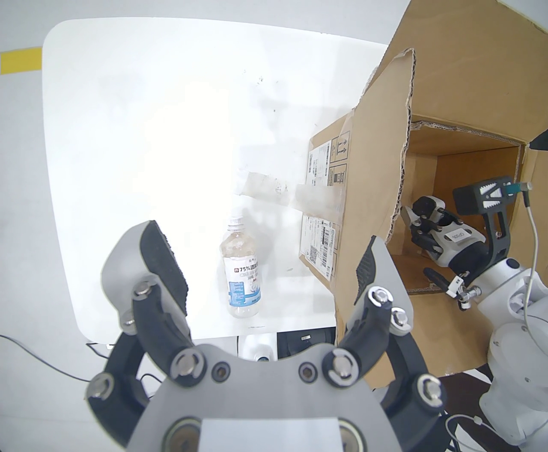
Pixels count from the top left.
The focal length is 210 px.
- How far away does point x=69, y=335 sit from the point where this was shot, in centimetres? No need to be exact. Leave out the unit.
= 96
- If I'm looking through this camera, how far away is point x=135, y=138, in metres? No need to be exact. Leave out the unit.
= 0.34
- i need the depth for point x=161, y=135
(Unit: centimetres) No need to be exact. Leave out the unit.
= 34
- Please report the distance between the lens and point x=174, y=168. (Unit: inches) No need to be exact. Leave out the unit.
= 14
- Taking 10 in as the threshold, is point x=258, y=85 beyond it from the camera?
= Yes.
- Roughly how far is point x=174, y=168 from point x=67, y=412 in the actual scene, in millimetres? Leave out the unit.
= 1674
